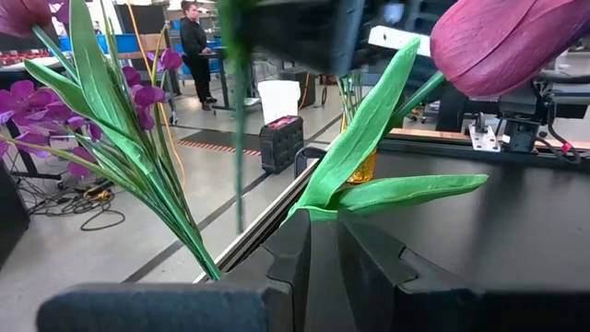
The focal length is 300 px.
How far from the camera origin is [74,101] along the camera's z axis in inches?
7.38

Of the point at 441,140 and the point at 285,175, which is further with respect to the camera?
the point at 285,175

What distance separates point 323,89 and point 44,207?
3873 millimetres

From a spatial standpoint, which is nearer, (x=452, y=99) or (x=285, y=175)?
(x=452, y=99)

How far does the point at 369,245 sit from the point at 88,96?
199mm

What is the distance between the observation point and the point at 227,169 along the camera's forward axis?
2.696m

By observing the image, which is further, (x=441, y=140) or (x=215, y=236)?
(x=215, y=236)

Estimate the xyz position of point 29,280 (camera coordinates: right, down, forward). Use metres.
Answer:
(-1.402, 0.587, 1.548)

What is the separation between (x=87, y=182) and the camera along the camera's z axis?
260.2 centimetres

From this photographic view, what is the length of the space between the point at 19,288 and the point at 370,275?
2104 mm

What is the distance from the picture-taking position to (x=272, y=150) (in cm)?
246.2

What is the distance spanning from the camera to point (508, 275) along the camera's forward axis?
1.117ft

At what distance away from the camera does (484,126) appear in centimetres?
73.7

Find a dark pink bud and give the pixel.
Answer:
[517, 41]

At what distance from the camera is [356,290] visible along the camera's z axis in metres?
0.082

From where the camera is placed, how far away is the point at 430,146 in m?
0.681

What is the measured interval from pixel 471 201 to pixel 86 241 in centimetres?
213.0

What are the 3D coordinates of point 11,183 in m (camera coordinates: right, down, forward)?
(-1.874, 0.099, 1.934)
